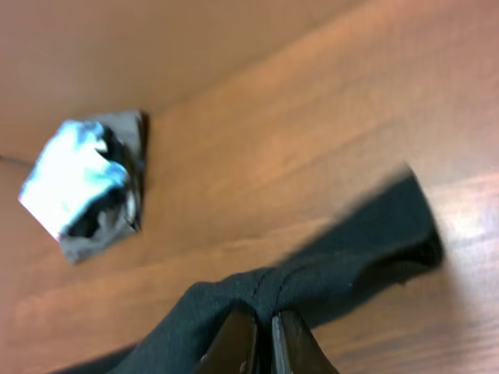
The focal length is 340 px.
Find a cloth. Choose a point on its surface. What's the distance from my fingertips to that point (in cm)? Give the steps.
Where the fingertips would meet: at (263, 309), depth ≈ 9.5 cm
Cloth: at (81, 193), depth ≈ 67.4 cm
Ahead = object depth - fingertip depth = 67.4 - 9.5 = 57.9 cm
Right of the fingertips ≈ -36.7 cm
Down from the fingertips ≈ -1.8 cm
Distance = √(ahead² + right² + down²) = √(57.9² + (-36.7)² + (-1.8)²) = 68.6 cm
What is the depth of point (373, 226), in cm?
45.5
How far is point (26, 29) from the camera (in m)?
0.59
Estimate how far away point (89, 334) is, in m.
0.69
